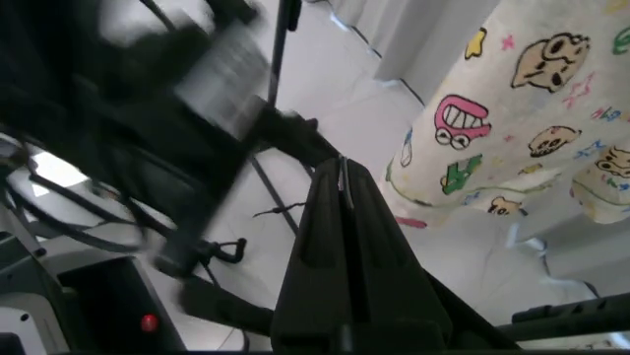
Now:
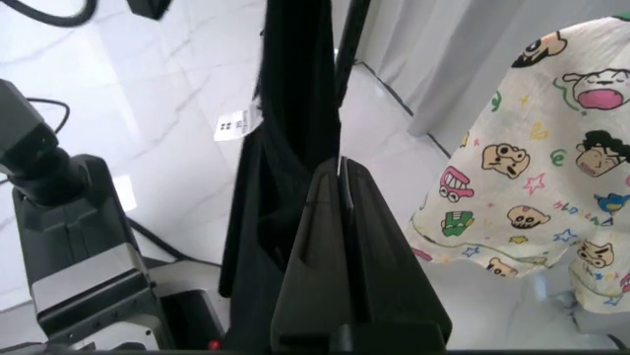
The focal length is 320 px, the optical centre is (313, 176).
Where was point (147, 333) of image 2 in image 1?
[22, 319]
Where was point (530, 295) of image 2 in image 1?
[503, 241]
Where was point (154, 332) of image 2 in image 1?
[33, 316]
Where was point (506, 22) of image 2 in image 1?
out of view
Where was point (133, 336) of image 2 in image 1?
[1, 326]
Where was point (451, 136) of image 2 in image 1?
[423, 76]
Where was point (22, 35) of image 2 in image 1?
out of view
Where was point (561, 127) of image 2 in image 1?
out of view
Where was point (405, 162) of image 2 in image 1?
[373, 107]
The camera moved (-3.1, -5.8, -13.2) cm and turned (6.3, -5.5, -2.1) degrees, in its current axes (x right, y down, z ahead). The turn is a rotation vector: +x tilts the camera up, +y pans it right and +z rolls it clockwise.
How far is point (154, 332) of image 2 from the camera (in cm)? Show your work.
Match in image 1: (33, 316)
Lens distortion: small
Without the rotation = (33, 316) rotated by (-6.3, 5.5, 2.1) degrees = (65, 337)
Disparity in x = 65 - 154 = -89 px
Pixels from centre = 65 - 313 = -248 px
Depth = (focal length · move right - pixels from centre · move ahead) / disparity = (320 · (-3.1) - (-248) · (-13.2)) / (-89) = (-992 - 3273.6) / (-89) = -4265.6 / (-89) = 47.9 cm
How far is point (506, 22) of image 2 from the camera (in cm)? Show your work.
Match in image 1: out of view, so can't triangulate
Estimated depth ≈ 102.4 cm
